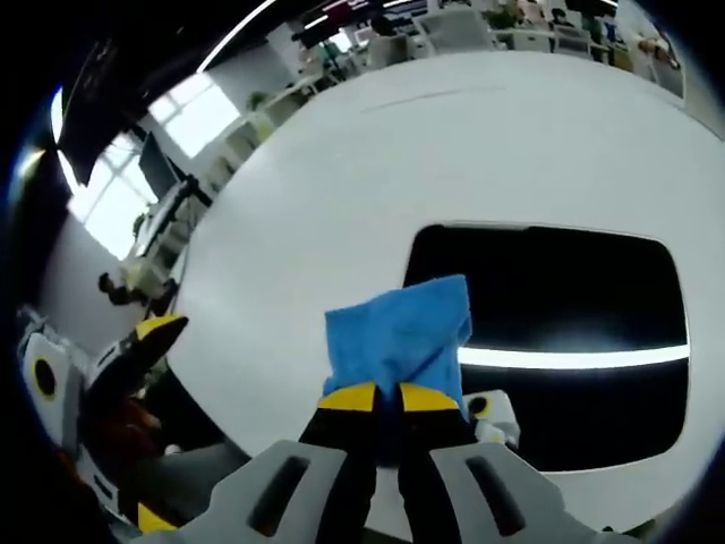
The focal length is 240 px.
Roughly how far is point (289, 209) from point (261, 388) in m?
0.228

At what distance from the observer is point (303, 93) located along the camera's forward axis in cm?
312.8

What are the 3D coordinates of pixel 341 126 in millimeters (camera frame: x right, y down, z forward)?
(-70, -307, 412)

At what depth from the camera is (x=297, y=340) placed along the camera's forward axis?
18.2 centimetres

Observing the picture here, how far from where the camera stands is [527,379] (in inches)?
4.01

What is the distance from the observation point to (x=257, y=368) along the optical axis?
0.602ft

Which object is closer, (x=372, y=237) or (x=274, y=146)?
(x=372, y=237)

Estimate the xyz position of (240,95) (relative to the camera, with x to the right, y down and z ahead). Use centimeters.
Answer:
(-291.1, -391.3, 339.2)

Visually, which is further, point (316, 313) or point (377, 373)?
point (316, 313)

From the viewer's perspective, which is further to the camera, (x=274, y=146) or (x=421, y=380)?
(x=274, y=146)

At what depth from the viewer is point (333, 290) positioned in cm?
19.3

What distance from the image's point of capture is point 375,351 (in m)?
0.112

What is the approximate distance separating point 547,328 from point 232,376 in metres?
0.263

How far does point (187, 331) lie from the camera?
27.1 cm

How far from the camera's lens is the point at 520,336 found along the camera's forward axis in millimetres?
115

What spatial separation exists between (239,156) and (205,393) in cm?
472.7

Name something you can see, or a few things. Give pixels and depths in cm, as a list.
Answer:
- blue cleaning cloth [397, 329]: 11.2 cm
- table [340, 170]: 29.8 cm

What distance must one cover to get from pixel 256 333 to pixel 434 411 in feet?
0.609
